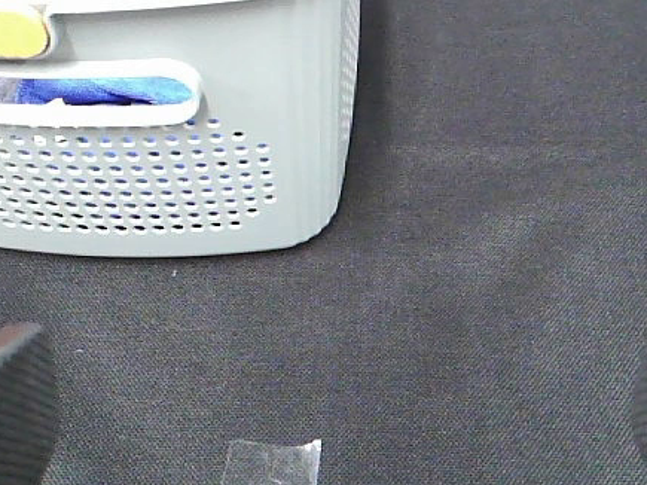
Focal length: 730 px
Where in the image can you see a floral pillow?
I don't see any floral pillow in this image.
Find the distance between point column 283, row 371 and the camera. Tell me briefly.
Estimated at 0.388 meters.
Which has the larger distance to the camera, point column 203, row 98 or point column 622, row 270? Answer in a sentence.
Point column 622, row 270 is further away.
